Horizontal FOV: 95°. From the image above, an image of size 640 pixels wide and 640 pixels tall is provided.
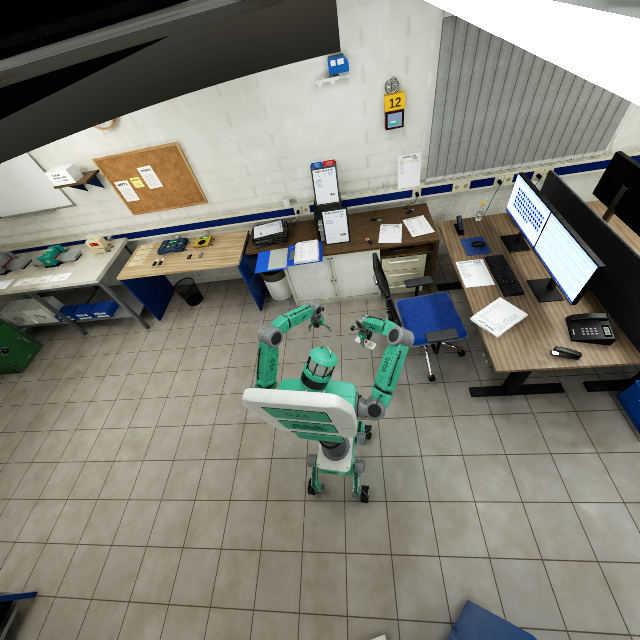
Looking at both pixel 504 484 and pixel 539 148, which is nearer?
pixel 504 484

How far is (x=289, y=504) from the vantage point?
7.200 feet

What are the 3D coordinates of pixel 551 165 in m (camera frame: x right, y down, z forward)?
(2.132, -1.423, 2.683)

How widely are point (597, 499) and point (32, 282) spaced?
530.9 centimetres

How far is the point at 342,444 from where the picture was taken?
184.9 cm

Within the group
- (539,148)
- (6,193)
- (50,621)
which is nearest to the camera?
(50,621)

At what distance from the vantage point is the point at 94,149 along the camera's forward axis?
107.32 inches

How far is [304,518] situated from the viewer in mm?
2123

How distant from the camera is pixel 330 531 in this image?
2.047 metres

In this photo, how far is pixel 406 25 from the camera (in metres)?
2.035

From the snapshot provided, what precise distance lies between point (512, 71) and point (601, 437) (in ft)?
9.089

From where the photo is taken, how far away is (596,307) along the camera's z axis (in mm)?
1943

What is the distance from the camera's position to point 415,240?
2.710 m

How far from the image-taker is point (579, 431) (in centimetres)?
215.8

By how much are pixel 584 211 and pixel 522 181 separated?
46.5 centimetres

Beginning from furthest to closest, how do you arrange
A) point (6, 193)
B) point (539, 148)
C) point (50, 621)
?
point (6, 193) > point (539, 148) > point (50, 621)

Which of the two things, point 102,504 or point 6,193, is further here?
point 6,193

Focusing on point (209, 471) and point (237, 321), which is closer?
point (209, 471)

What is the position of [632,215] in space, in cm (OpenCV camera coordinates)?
(216.1, -72.3, 201.5)

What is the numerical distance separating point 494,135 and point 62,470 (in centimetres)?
488.4

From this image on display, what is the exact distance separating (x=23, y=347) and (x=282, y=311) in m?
3.250

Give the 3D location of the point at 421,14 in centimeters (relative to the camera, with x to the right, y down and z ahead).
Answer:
(69.4, -208.8, 199.2)

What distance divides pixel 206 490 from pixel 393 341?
2042mm
